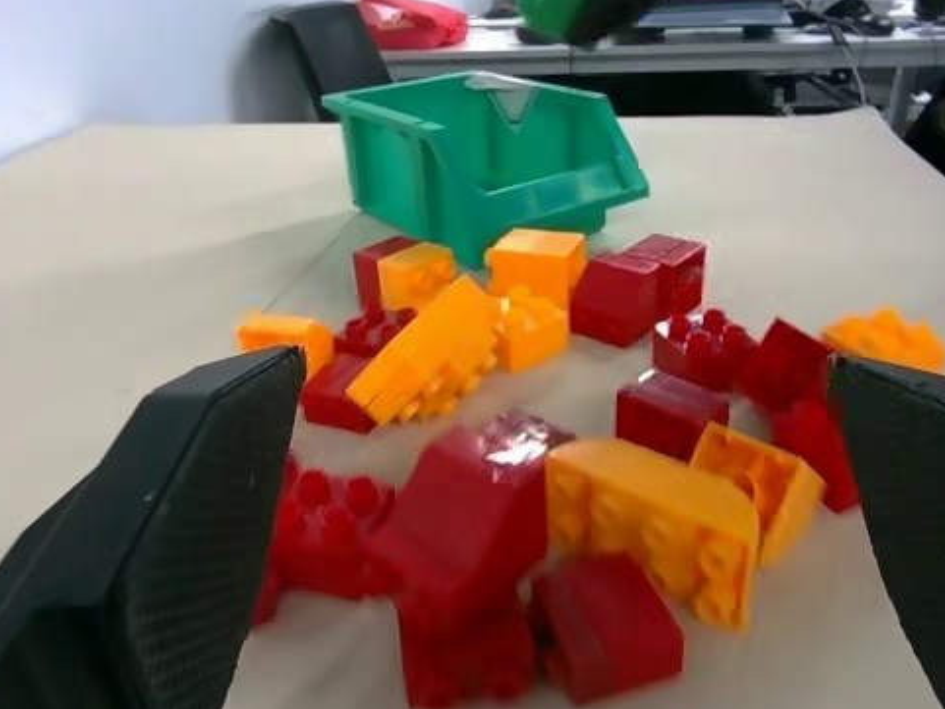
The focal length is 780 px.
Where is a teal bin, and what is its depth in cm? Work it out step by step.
Position in the image: (505, 130)
Edge pixels: (352, 189), (627, 142)
Apparent span = sqrt((627 - 352)^2 + (189 - 142)^2) = 279 px
Physical span ≈ 18.0 cm
Distance = focal length * physical span / apparent span = 780 * 18.0 / 279 = 50.3 cm
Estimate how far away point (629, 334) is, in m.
0.349
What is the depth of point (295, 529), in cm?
21.6
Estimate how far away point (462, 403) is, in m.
0.313
